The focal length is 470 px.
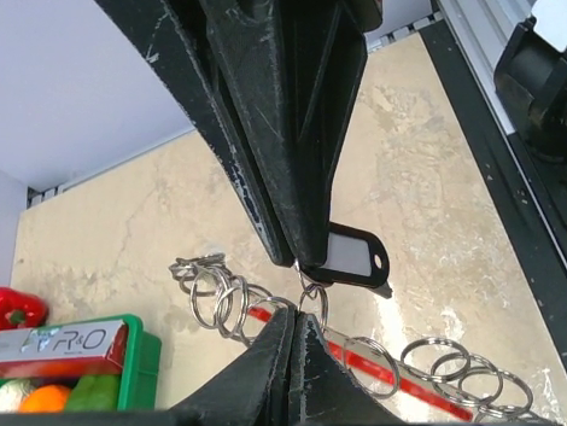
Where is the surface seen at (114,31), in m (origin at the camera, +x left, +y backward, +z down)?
(0.219, -0.643, -0.234)

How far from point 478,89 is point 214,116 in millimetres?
503

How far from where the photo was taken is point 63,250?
740 millimetres

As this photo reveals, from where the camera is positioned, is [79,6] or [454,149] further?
[79,6]

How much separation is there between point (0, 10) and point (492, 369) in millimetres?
684

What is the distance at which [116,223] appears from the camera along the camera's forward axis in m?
0.715

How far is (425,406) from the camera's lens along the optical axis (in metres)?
0.419

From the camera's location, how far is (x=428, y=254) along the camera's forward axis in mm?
486

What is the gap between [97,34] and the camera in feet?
2.108

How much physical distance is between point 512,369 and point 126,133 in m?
0.659

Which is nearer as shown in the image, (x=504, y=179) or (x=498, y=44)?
(x=504, y=179)

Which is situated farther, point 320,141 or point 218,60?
point 320,141

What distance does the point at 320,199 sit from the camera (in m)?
0.149

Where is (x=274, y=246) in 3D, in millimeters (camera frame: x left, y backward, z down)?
(3, -147, 11)

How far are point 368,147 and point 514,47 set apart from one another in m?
0.226

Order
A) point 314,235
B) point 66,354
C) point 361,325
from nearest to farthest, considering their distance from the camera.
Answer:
1. point 314,235
2. point 361,325
3. point 66,354

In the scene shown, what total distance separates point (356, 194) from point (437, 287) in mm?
151

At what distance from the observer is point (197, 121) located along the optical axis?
0.133m

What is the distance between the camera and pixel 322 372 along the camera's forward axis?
9.1 centimetres

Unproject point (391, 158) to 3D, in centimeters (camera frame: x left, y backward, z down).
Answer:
(-12.9, -55.8, -6.5)

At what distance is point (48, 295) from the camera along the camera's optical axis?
711 millimetres

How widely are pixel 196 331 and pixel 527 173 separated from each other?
0.416m

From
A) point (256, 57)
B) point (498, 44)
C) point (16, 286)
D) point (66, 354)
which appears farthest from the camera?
point (16, 286)
